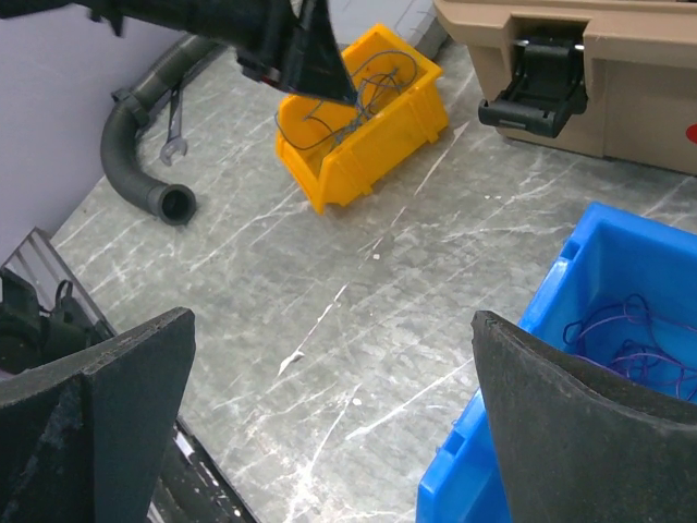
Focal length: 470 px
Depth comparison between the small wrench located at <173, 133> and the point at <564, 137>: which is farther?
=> The small wrench located at <173, 133>.
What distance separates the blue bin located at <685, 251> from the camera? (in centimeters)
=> 26.3 cm.
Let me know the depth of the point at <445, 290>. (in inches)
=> 17.0 in.
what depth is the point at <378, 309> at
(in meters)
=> 0.451 m.
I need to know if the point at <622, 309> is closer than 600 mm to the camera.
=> Yes.
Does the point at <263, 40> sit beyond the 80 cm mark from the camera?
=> No.
